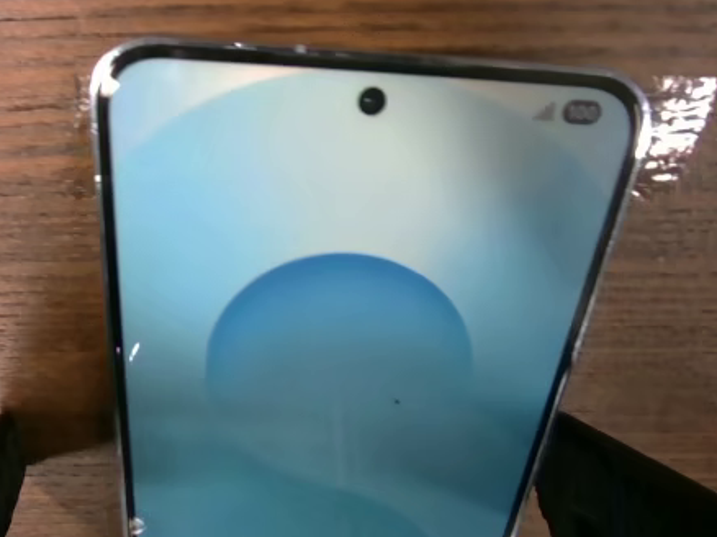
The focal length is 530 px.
With depth held fixed, what translation aligns the gripper with the phone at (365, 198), in millimetres? right by 12 millimetres and up by 47 millimetres
